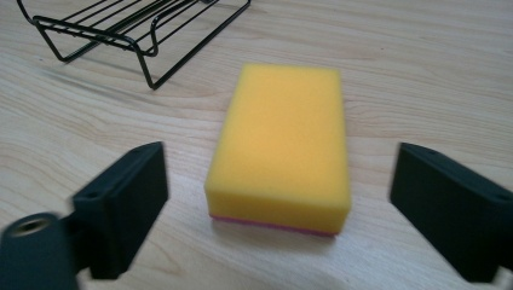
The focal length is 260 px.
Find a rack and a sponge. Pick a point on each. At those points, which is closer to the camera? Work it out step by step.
Rack: pixel (121, 15), depth ~ 31.8 cm
Sponge: pixel (276, 184), depth ~ 12.2 cm
Depths: 12.2 < 31.8
Answer: sponge
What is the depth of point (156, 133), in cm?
18.6
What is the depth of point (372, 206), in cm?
14.8
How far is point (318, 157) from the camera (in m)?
0.131
